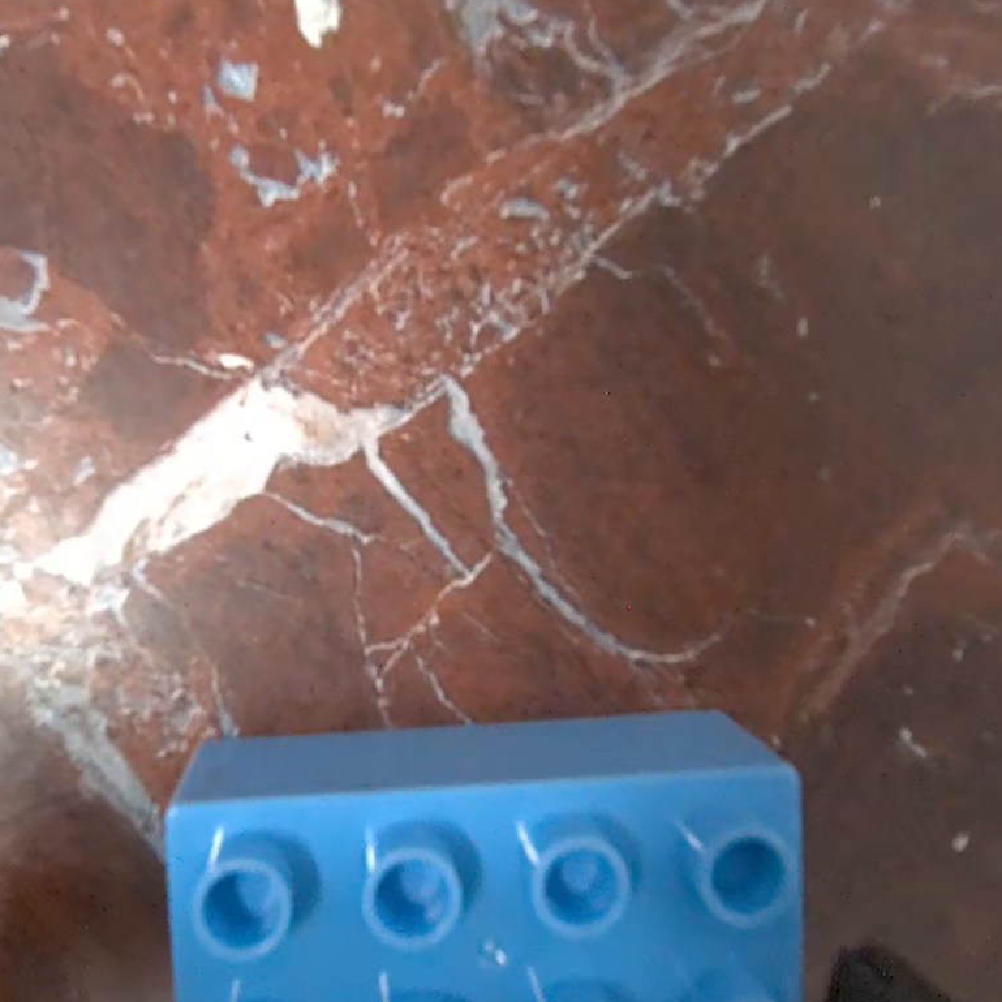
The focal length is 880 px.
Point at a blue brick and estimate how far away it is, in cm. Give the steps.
Pixel: (486, 917)
Edge pixels: (172, 941), (800, 903)
Apparent size = √((800 − 172)² + (941 − 903)²) = 629 px
Physical size ≈ 6.3 cm
Depth = focal length × physical size / apparent size = 880 × 6.3 / 629 = 8.8 cm
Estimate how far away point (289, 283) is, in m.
0.103
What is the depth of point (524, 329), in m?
0.104
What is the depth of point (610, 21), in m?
0.103
